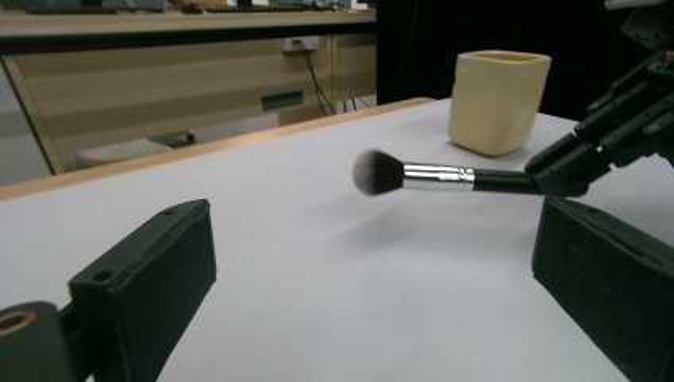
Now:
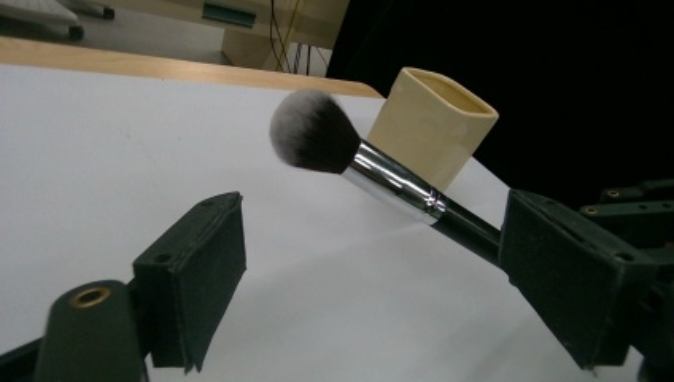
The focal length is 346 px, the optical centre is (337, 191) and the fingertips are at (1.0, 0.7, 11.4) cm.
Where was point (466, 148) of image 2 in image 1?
[534, 92]
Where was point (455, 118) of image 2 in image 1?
[517, 70]
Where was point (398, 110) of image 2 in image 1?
[467, 87]
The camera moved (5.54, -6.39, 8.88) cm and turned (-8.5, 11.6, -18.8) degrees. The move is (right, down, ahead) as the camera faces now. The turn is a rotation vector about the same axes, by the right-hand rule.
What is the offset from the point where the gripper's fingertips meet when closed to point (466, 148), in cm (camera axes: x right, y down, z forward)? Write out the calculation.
Match in image 1: (534, 92)
Lens distortion: small
With the camera's turn undone = (534, 92) rotated by (8.5, -11.6, 18.8) degrees = (484, 103)
Disparity in y = 103 - 148 = -45 px
Pixels from centre = 103 - 191 = -88 px
Depth = (focal length * move down - pixels from centre * move ahead) / disparity = (346 * (-6.39) - (-88) * 8.88) / (-45) = (-2210.94 - (-781.44)) / (-45) = -1429.5 / (-45) = 31.8 cm
Right of the camera = (x - centre x) * depth / focal length = (466 - 337) * 31.8 / 346 = 11.9 cm
Down from the camera = (y - centre y) * depth / focal length = (148 - 191) * 31.8 / 346 = -4.0 cm
Offset = (right, down, depth) - fingertips = (11.9, -4.0, 31.8) - (1.0, 0.7, 11.4) = (10.9, -4.7, 20.4) cm
Would closing now pinch that exact spot? no
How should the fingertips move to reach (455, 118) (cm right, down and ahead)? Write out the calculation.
Match in image 1: (517, 70)
Lens distortion: small
With the camera's turn undone = (517, 70) rotated by (8.5, -11.6, 18.8) degrees = (478, 76)
Disparity in y = 76 - 118 = -42 px
Pixels from centre = 76 - 191 = -115 px
Depth = (focal length * move down - pixels from centre * move ahead) / disparity = (346 * (-6.39) - (-115) * 8.88) / (-42) = (-2210.94 - (-1021.2)) / (-42) = -1189.74 / (-42) = 28.3 cm
Right of the camera = (x - centre x) * depth / focal length = (455 - 337) * 28.3 / 346 = 9.7 cm
Down from the camera = (y - centre y) * depth / focal length = (118 - 191) * 28.3 / 346 = -6.0 cm
Offset = (right, down, depth) - fingertips = (9.7, -6.0, 28.3) - (1.0, 0.7, 11.4) = (8.7, -6.7, 16.9) cm
Would closing now pinch that exact spot? no
